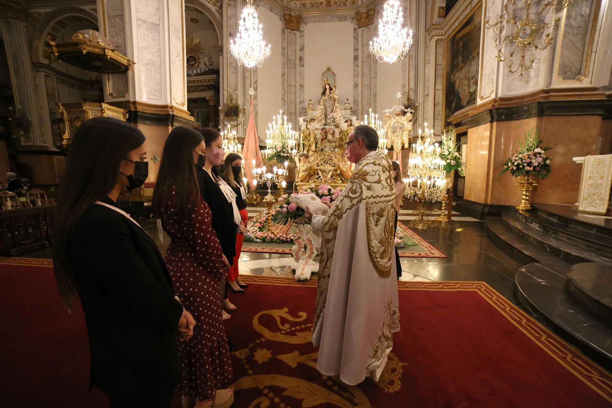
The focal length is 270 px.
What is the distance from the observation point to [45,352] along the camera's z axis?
8.20ft

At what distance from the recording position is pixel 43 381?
2162 mm

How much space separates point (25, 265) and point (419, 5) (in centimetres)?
1641

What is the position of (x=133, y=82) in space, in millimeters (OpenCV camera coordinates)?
(-4837, -3423, 7586)

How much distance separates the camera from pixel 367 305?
1856 mm

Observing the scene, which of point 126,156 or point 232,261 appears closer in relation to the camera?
point 126,156

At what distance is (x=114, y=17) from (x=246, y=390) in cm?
981

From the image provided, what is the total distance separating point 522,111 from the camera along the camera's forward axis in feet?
23.0

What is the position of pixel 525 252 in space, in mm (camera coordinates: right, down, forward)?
(3952, 869, 4852)

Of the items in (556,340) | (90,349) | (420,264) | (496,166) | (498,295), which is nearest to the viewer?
(90,349)

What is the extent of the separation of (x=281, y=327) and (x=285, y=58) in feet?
48.3

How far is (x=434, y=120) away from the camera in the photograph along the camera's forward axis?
1269cm

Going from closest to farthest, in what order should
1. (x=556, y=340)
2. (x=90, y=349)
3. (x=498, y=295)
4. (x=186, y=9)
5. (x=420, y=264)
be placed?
(x=90, y=349) < (x=556, y=340) < (x=498, y=295) < (x=420, y=264) < (x=186, y=9)

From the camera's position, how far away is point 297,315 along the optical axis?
3.12m

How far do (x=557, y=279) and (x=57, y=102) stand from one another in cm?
1730

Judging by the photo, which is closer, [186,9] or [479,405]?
[479,405]

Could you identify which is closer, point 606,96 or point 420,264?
point 420,264

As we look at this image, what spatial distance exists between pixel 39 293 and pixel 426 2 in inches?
650

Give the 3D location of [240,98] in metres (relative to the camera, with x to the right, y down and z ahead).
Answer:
(-3.09, -4.97, 12.71)

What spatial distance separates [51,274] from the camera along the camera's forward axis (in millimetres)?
4348

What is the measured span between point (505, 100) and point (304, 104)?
31.8 ft

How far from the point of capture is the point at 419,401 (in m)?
1.99

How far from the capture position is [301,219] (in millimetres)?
3047
